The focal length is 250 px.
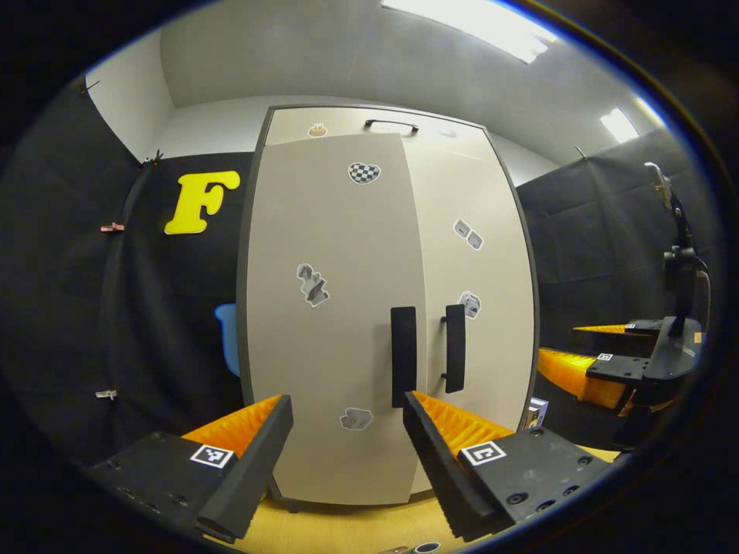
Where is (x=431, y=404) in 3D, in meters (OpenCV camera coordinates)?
(0.040, 0.088, 0.129)

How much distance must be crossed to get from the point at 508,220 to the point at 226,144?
1430 millimetres

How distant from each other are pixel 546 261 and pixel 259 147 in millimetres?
1332

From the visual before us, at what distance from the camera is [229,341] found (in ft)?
2.39

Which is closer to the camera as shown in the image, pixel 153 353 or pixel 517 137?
pixel 153 353

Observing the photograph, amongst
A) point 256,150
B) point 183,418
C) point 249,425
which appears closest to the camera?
point 249,425

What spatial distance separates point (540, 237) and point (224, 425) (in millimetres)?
1434

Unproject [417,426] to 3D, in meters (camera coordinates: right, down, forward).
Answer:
(0.029, 0.093, 0.111)

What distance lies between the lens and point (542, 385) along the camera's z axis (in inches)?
31.98

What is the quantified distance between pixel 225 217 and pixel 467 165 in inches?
32.91

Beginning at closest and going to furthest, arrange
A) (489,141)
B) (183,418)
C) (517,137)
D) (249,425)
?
(249,425)
(489,141)
(183,418)
(517,137)

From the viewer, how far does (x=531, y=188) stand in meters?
1.06

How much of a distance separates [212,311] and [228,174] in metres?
0.65

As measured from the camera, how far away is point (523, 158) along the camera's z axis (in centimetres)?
182.3

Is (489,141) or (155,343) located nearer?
(489,141)

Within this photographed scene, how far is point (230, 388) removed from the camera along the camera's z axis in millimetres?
695

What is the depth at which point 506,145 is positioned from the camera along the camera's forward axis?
1.79m

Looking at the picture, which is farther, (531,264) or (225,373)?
(225,373)

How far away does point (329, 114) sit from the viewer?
43.2 centimetres

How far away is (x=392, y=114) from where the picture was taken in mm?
460

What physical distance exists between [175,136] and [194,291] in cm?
136.1

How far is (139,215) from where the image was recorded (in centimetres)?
65.0

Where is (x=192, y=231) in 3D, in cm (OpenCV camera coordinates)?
(-65.6, -20.1, 73.8)
